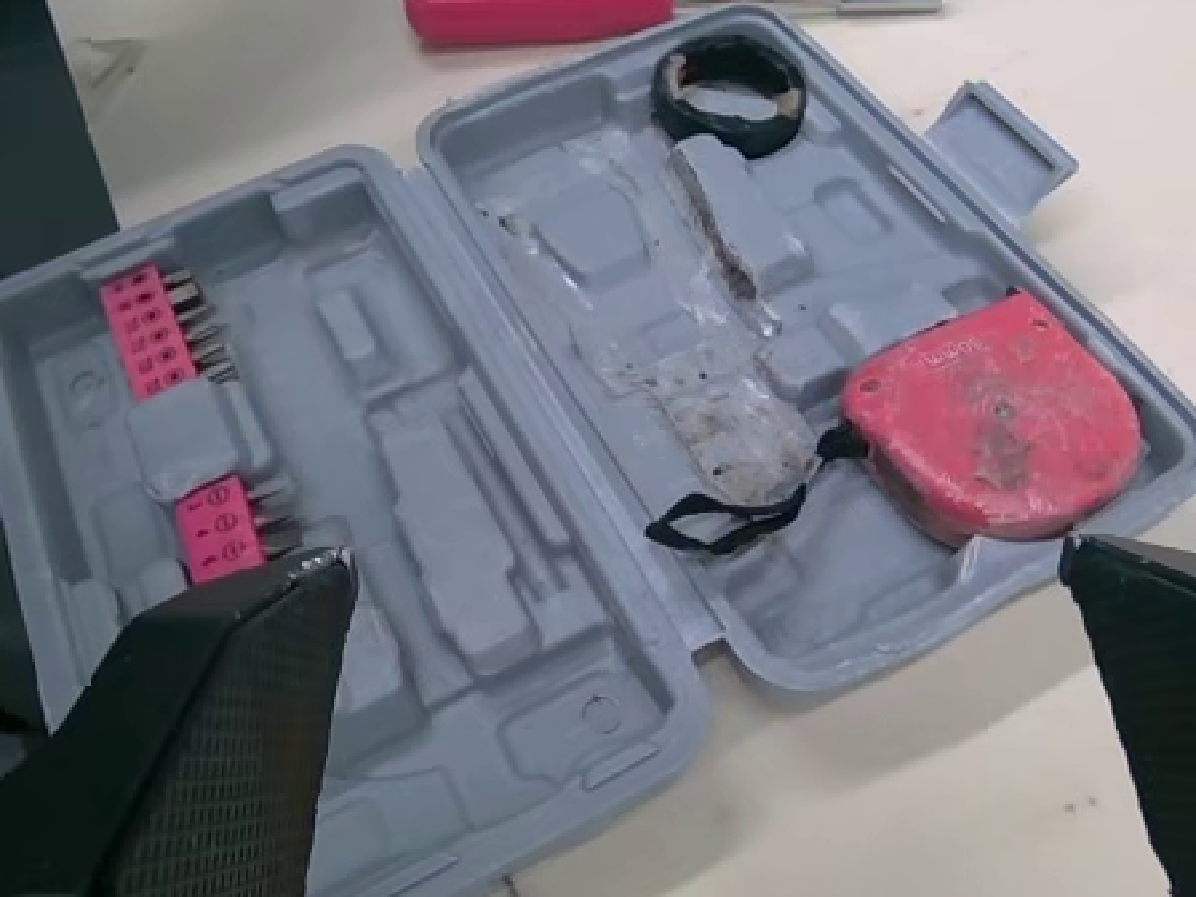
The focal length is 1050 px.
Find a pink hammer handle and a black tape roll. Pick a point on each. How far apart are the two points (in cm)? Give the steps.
Pink hammer handle: pixel (516, 4), depth: about 33.9 cm
Black tape roll: pixel (714, 60), depth: about 32.0 cm
Gap in the image plane: about 6.7 cm
Depth gap = 33.9 - 32.0 = 1.9 cm
Straight-line distance = sqrt(gap in the image plane^2 + depth gap^2) = sqrt(6.7^2 + 1.9^2) = 7.0 cm
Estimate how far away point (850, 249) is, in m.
0.281
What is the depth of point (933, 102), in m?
0.331
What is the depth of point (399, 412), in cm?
25.9
